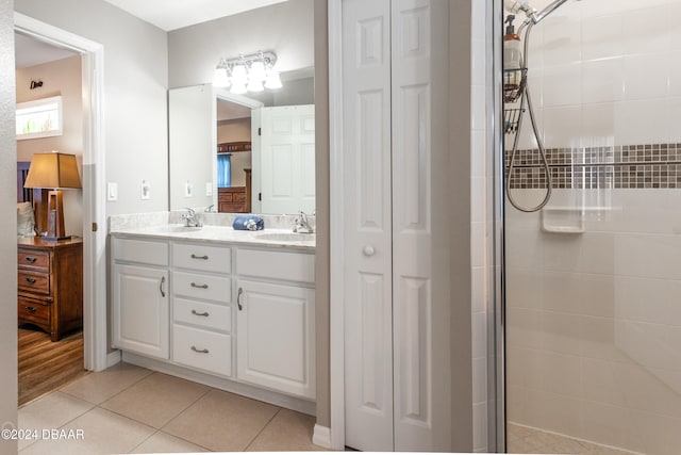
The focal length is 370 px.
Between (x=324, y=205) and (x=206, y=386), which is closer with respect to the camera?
(x=324, y=205)

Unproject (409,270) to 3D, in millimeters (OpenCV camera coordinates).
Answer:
(285, 176, 1532)

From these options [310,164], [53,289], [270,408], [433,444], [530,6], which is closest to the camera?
[530,6]

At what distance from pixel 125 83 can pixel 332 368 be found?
7.77 ft

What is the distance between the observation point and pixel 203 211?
281 centimetres

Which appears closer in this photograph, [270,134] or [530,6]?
[530,6]

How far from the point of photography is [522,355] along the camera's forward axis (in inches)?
51.6

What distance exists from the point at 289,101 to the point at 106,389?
82.9 inches

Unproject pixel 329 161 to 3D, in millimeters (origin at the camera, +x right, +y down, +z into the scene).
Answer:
(-49, -291, 1631)

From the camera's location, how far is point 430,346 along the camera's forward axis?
1513 millimetres

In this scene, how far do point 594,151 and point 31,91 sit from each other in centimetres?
469

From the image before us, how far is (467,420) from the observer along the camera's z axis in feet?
4.58

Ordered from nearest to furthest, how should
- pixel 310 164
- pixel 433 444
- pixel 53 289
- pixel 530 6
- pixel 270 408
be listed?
pixel 530 6 < pixel 433 444 < pixel 270 408 < pixel 310 164 < pixel 53 289

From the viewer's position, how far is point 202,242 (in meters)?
2.14

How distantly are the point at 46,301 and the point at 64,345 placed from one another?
1.35ft

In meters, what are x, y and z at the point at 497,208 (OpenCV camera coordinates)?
(0.57, -0.07, 1.33)

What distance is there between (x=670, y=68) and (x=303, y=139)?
1.81 metres

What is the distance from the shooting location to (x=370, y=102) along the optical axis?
157cm

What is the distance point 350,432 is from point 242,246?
3.48 feet

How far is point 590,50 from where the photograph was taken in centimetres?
114

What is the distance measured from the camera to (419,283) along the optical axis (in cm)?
152

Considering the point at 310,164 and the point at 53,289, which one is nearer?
the point at 310,164

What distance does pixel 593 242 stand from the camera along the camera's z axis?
1.17 m
